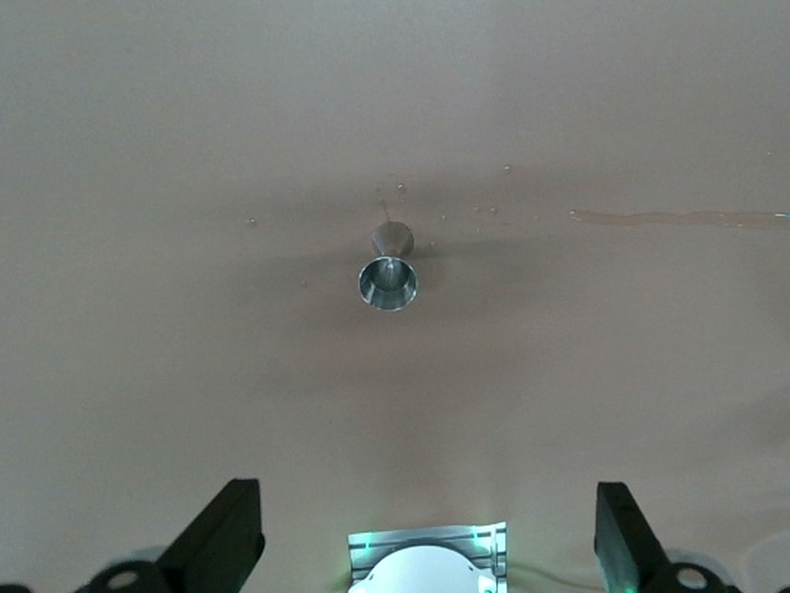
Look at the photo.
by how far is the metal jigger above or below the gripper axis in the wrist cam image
3.1 cm up
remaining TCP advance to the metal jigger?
Roughly 31.9 cm
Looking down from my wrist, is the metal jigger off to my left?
Yes
